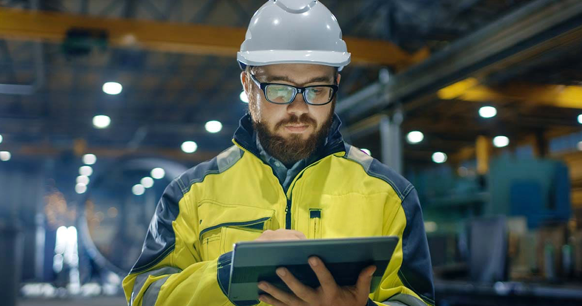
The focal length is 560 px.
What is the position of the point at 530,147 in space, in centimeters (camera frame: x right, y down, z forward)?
(338, -8, 795)

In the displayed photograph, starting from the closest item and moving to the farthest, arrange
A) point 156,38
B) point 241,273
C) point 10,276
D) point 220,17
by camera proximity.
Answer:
1. point 241,273
2. point 10,276
3. point 156,38
4. point 220,17

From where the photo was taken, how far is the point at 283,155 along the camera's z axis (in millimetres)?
1452

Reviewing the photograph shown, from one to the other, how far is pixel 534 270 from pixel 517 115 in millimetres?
2860

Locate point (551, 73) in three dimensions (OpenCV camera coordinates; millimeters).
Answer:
(2495, -760, 5398)

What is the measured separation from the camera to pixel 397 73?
24.9 ft

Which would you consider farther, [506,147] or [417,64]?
[506,147]

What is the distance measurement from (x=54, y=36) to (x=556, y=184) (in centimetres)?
576

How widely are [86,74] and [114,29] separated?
497cm

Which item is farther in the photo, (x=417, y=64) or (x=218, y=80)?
(x=218, y=80)

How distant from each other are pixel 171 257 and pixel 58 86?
11.9 metres

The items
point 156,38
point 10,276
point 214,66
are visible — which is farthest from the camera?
point 214,66

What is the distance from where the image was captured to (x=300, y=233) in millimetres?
1155

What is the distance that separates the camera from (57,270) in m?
15.8

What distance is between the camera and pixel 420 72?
22.6ft

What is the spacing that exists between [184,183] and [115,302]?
8916 millimetres

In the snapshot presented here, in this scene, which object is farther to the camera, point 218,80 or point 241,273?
point 218,80

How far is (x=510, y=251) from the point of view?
5.54 metres

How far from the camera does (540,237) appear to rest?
16.4ft

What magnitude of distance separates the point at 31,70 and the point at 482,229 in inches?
355

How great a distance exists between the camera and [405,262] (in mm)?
1333

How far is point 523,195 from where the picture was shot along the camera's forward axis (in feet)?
19.7

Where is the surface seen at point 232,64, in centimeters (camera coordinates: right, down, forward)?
(-114, -172, 1096)
